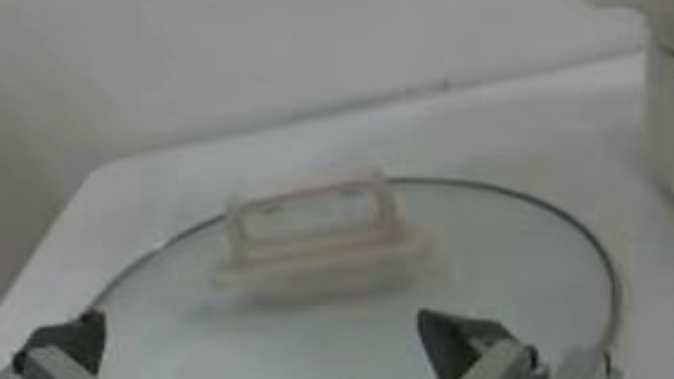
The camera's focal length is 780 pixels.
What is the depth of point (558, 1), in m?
0.68
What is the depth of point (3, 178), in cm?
80.7
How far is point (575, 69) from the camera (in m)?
0.68
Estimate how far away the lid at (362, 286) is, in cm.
44.5
